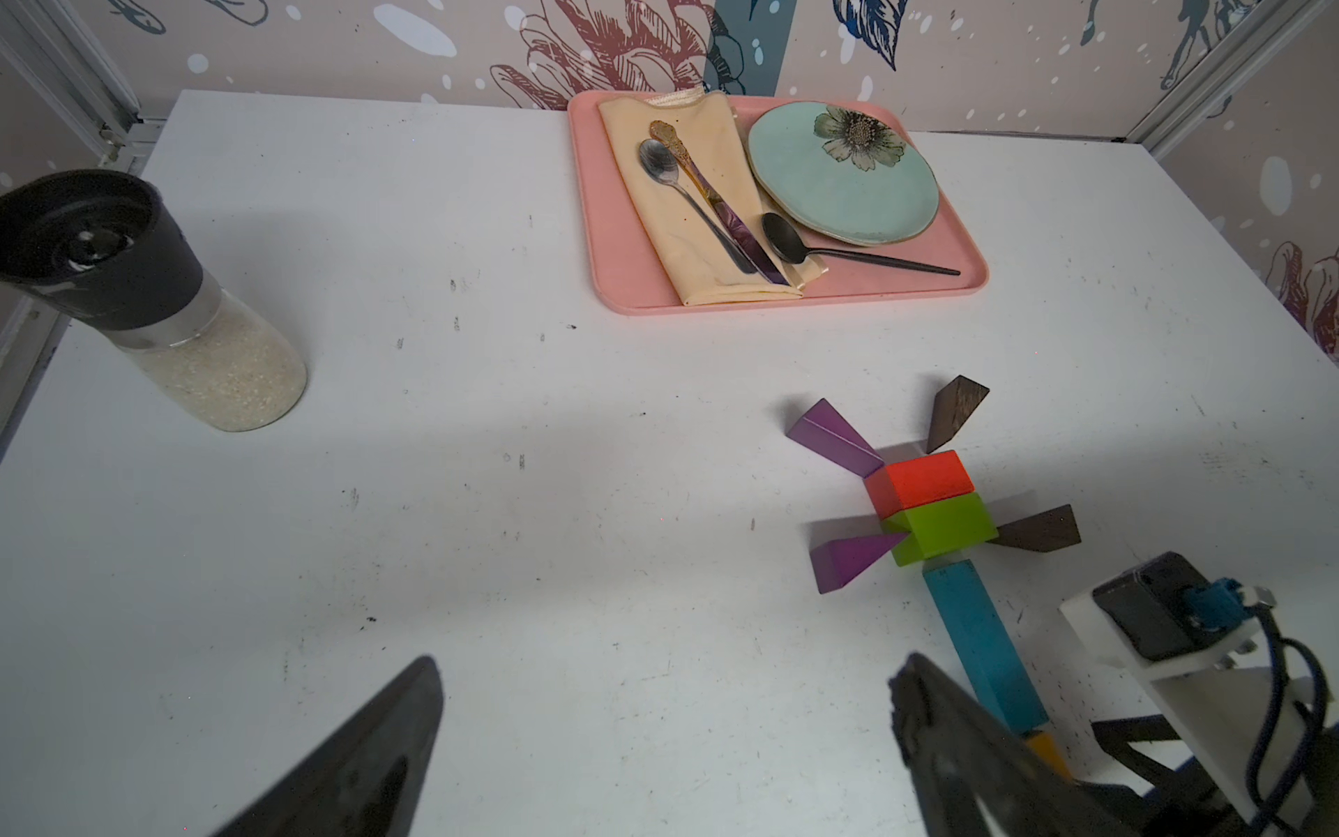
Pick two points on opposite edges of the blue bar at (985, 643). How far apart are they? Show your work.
Physical size: about 3.3 cm
Edges: (959, 657), (1007, 633)
Size in the image = sqrt((1007 - 959)^2 + (657 - 633)^2) = 54 px
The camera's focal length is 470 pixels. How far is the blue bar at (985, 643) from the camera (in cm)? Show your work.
Distance from the camera = focal length * physical size / size in the image = 470 * 3.3 / 54 = 28.7 cm
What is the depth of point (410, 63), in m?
0.45
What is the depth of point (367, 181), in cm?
40.0
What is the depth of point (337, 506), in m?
0.28
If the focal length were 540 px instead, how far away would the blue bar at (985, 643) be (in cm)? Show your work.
Distance from the camera = focal length * physical size / size in the image = 540 * 3.3 / 54 = 33.0 cm
